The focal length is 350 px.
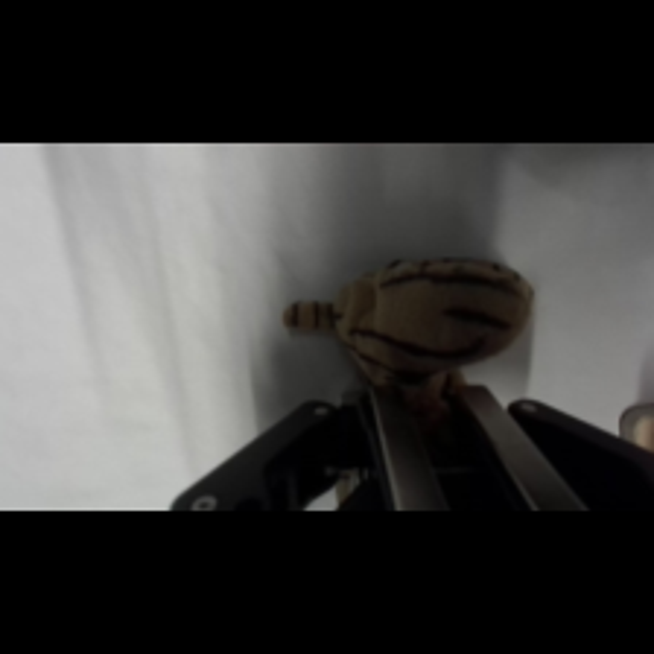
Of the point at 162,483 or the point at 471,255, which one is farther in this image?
the point at 162,483

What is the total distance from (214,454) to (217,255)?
10.7 cm

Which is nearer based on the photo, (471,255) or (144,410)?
(471,255)

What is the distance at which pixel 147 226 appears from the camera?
0.535 ft

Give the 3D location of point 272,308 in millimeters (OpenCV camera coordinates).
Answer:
(-27, -11, 171)

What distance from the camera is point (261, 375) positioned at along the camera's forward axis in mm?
181

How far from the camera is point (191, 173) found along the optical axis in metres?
0.157

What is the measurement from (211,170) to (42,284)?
0.101 metres

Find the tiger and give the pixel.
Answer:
[424,322]

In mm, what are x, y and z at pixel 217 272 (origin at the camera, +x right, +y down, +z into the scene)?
(-53, -28, 168)

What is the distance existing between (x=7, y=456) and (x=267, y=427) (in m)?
0.148

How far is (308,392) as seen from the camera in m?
0.183

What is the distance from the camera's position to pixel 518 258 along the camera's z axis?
0.163 m

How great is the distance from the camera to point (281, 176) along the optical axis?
0.156 metres

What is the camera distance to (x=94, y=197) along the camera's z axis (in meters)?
0.160

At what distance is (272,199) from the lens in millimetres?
159

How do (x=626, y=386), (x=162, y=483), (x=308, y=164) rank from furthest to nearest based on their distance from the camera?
(x=162, y=483) > (x=626, y=386) > (x=308, y=164)

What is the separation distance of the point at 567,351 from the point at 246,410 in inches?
6.46
